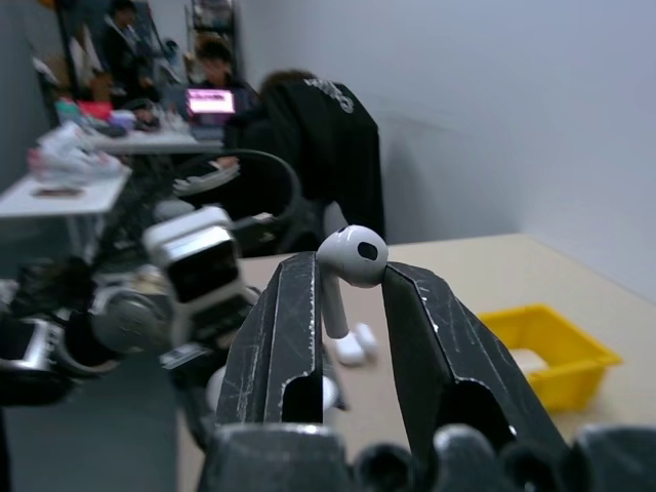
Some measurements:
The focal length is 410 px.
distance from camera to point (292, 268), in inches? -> 3.4
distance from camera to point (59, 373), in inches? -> 13.5
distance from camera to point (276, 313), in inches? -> 2.7
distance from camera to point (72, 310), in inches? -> 13.4
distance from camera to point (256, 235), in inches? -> 9.8
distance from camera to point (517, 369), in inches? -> 2.5
